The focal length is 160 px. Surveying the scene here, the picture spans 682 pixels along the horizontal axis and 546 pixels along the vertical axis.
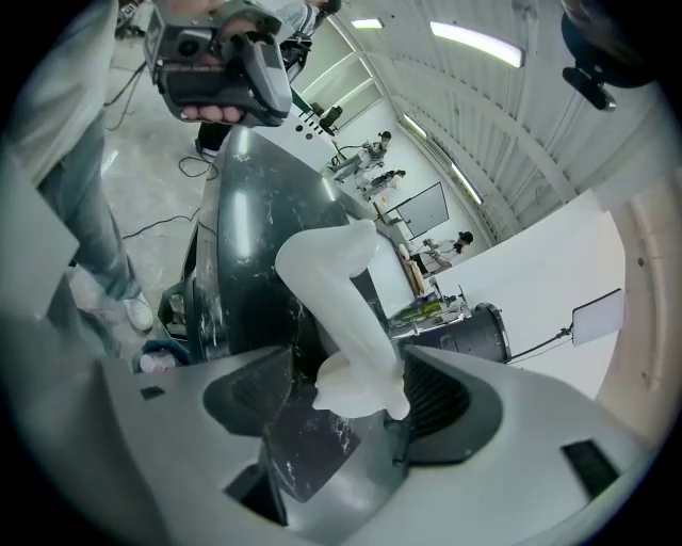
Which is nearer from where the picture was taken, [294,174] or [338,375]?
[338,375]

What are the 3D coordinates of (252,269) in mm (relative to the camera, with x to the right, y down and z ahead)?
(-87, 1, 143)

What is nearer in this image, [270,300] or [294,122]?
[270,300]

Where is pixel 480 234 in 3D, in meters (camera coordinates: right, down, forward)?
(3.951, -0.970, 3.741)

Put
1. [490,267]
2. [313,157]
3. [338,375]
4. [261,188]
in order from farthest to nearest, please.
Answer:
1. [313,157]
2. [490,267]
3. [261,188]
4. [338,375]

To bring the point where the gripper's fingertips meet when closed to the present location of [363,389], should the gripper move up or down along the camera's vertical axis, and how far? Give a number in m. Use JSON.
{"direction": "down", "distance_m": 0.044}

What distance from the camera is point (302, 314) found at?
17.0cm

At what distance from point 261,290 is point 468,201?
5788 millimetres

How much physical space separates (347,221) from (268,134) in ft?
8.09

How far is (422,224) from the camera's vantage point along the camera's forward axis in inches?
132.37

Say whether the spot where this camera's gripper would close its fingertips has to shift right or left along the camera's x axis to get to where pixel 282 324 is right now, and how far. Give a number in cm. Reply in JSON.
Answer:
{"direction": "left", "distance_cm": 5.0}

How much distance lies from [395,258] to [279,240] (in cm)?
63.9

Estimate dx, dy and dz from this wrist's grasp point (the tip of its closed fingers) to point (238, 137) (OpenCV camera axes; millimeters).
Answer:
(-163, -267, 85)

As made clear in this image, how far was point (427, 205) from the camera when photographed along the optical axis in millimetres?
2872

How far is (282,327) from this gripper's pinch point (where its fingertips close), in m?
0.06

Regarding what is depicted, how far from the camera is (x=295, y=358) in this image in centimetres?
13.9

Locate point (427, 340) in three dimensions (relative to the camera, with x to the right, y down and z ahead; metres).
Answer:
(0.784, 0.668, 1.302)

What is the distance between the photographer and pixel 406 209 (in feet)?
9.52

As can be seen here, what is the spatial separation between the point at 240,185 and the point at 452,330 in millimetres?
1653

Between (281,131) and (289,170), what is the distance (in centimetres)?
244.4

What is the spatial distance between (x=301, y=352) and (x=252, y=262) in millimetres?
101

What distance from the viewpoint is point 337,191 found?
43.0 centimetres

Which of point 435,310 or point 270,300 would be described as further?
point 435,310

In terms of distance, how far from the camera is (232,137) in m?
0.18

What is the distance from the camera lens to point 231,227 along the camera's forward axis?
5.54 inches

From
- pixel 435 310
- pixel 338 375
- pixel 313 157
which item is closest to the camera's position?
pixel 338 375

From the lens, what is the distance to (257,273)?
147 mm
